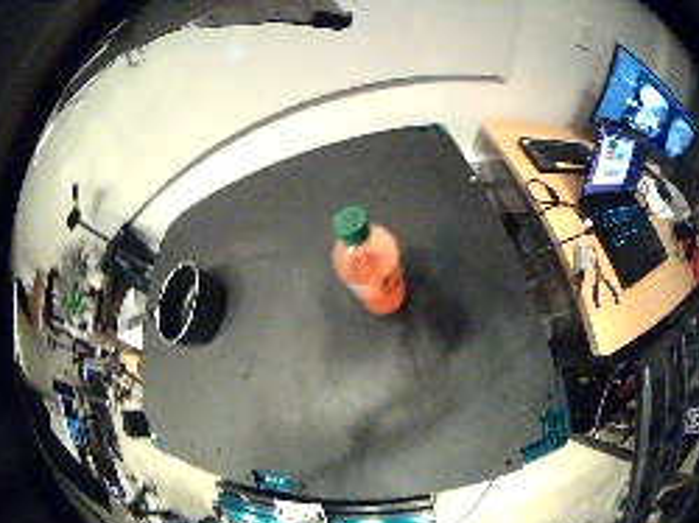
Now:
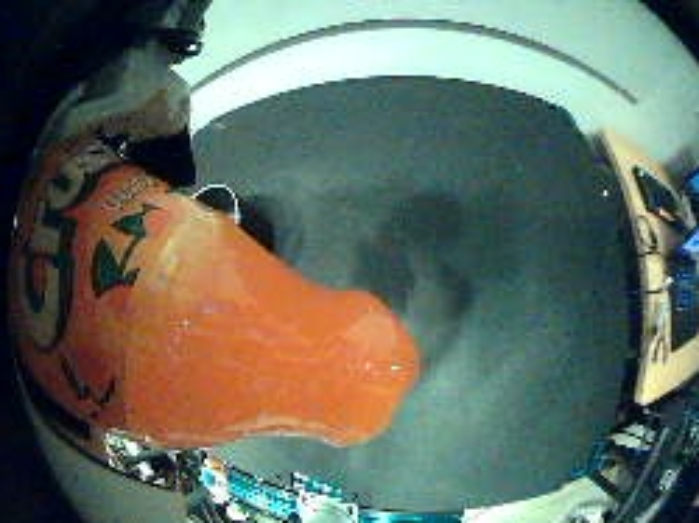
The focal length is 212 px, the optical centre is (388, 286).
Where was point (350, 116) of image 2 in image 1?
[270, 193]
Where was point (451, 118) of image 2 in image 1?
[336, 175]
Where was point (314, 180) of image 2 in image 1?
[248, 246]
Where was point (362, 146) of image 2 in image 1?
[276, 216]
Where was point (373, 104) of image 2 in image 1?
[284, 180]
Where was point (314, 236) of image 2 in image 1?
[250, 284]
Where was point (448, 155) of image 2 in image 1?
[331, 205]
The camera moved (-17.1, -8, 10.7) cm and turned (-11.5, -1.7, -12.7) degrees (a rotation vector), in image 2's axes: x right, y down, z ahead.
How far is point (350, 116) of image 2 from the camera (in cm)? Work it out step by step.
In image 1: (270, 193)
Lens distortion: too large to triangulate
Estimated depth ≈ 37.2 cm
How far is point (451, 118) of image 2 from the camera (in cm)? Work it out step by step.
In image 1: (336, 175)
Lens distortion: too large to triangulate
Estimated depth ≈ 34.4 cm
